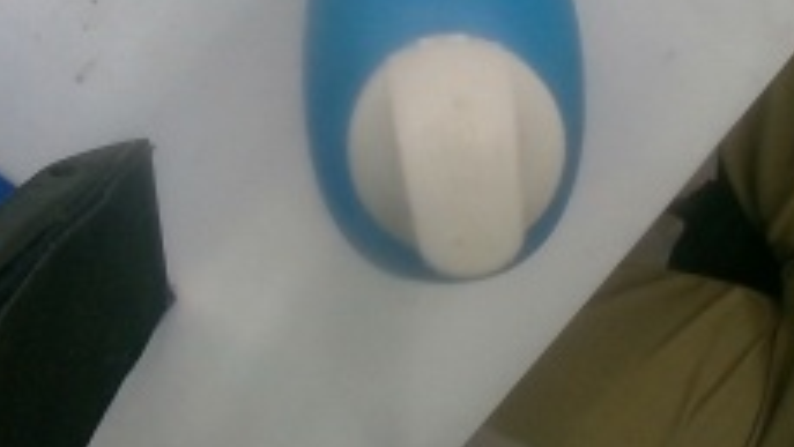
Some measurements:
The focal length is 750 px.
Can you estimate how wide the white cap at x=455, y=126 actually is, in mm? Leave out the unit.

32

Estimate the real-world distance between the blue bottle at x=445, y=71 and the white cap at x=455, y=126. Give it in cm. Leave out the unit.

0.9

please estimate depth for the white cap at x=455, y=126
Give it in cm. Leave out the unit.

10.5

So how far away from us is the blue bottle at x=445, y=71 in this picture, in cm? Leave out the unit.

10.8

